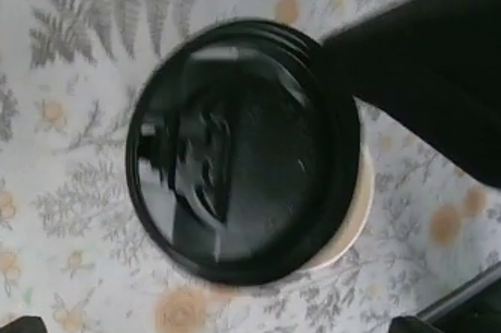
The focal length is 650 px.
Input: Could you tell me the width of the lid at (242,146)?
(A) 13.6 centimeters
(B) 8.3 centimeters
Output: (B) 8.3 centimeters
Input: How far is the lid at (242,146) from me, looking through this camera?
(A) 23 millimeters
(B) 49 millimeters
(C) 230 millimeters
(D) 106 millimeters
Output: (C) 230 millimeters
